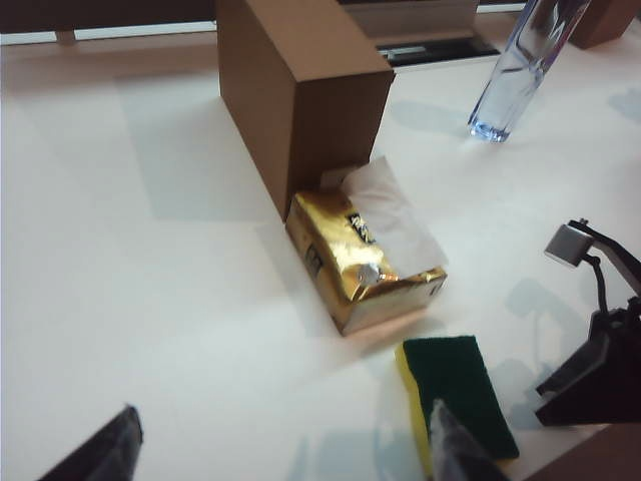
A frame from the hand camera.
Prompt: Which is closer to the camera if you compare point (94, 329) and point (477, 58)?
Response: point (94, 329)

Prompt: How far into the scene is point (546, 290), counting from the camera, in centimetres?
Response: 49.1 centimeters

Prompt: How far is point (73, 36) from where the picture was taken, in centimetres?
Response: 61.6 centimeters

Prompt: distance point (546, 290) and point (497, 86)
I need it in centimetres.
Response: 27.9 centimeters

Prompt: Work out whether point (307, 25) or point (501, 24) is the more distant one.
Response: point (501, 24)

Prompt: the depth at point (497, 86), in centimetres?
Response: 60.1 centimeters

